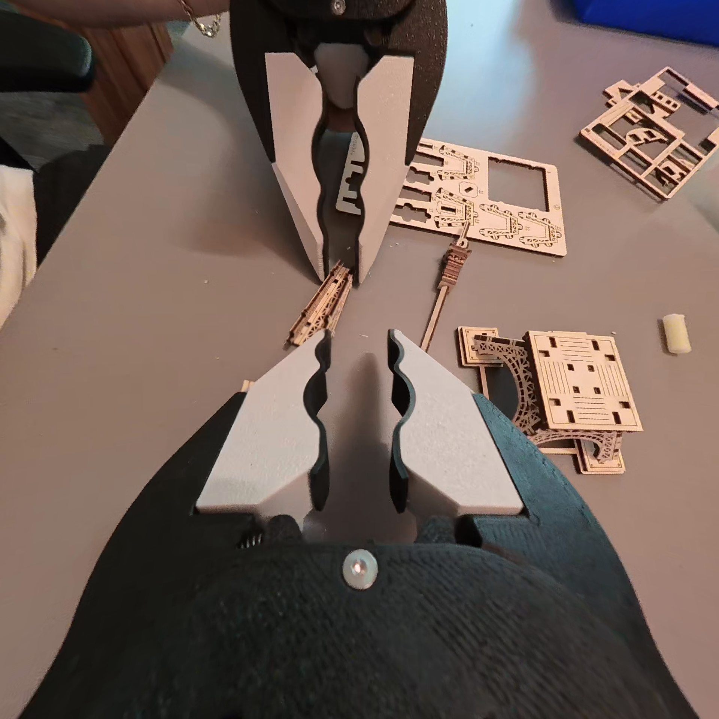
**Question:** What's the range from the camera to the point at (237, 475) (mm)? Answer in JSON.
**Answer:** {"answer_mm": 69}

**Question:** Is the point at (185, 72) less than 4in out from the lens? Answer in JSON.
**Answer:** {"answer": false}

